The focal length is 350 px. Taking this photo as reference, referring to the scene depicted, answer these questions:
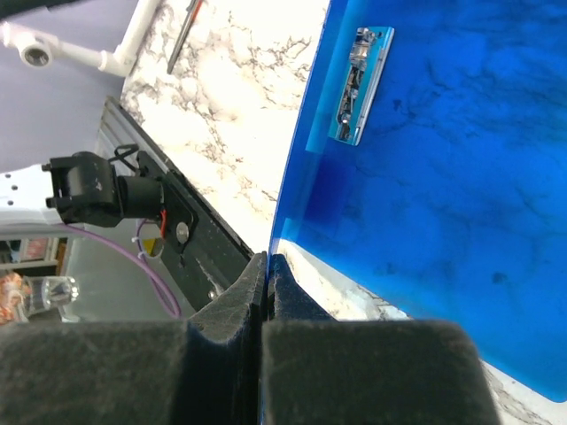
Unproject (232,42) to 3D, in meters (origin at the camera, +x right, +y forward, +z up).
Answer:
(-0.066, 0.424, 0.213)

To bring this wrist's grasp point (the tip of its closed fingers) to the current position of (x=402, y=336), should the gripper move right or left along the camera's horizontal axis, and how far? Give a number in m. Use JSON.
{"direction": "right", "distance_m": 0.017}

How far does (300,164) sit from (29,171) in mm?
324

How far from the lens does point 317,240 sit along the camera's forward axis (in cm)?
33.8

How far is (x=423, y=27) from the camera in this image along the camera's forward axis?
26.7 cm

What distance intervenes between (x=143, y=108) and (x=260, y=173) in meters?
0.32

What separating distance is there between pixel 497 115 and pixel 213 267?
1.148ft

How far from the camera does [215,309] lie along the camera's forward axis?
8.5 cm

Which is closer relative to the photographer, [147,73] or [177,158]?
[177,158]

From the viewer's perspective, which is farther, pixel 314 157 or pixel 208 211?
pixel 208 211

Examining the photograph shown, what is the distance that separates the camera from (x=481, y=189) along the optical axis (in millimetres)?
241

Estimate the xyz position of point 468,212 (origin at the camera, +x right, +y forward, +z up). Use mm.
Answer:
(131, 248, 2)

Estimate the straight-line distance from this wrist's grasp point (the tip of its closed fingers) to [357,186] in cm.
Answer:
17.9

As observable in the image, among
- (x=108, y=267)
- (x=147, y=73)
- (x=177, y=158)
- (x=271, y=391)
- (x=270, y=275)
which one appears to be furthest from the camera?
(x=108, y=267)

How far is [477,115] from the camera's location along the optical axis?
24.3 centimetres

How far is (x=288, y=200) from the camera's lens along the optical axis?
0.34m

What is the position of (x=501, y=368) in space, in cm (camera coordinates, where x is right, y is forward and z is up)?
(14.8, 23.5, -10.5)

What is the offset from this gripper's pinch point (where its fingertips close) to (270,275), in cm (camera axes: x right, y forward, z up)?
(0.1, -3.6, 0.0)

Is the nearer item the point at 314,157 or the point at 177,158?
the point at 314,157

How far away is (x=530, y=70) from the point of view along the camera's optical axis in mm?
222

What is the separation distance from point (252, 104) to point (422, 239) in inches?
9.59

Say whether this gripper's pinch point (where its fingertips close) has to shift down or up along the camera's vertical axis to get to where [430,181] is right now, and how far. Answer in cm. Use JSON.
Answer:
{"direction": "up", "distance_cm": 4.6}

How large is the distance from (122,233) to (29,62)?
29.8 cm

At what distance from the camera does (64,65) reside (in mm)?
601

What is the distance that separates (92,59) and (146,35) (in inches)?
3.76

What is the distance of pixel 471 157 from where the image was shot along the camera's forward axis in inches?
9.67

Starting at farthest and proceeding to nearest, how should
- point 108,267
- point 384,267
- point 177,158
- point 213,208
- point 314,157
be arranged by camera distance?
1. point 108,267
2. point 177,158
3. point 213,208
4. point 314,157
5. point 384,267
